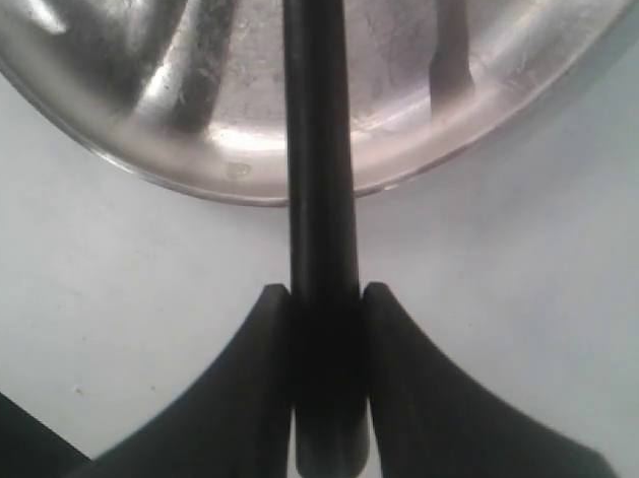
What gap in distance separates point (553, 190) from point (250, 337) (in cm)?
11.8

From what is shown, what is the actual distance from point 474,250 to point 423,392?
112mm

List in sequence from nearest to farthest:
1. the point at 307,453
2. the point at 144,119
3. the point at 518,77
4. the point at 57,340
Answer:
the point at 307,453 < the point at 518,77 < the point at 144,119 < the point at 57,340

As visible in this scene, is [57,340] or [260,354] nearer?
[260,354]

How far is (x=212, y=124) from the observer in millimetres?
186

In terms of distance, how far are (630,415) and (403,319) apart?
0.434 feet

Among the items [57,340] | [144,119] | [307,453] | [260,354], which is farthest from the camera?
[57,340]

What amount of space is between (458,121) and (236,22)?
0.084 m

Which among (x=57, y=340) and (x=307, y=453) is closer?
(x=307, y=453)

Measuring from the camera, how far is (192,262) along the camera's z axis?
0.699 ft

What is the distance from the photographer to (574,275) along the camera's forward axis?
17.2 cm

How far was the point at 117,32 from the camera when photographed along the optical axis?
7.21 inches

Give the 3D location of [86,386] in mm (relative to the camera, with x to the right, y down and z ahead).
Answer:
(-116, 73, 255)

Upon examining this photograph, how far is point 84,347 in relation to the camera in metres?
0.247

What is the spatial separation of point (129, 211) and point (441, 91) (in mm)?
136

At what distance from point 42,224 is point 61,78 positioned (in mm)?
73

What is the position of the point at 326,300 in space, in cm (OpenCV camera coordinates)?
(0.2, 1.4, 11.2)

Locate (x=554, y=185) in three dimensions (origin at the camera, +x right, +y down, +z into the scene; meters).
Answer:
(0.077, -0.018, 0.165)

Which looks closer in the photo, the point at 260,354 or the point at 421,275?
the point at 260,354

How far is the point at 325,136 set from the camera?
0.112 metres

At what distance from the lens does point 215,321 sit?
220 mm

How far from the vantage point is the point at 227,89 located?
18.1cm

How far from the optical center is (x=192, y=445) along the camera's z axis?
65 millimetres
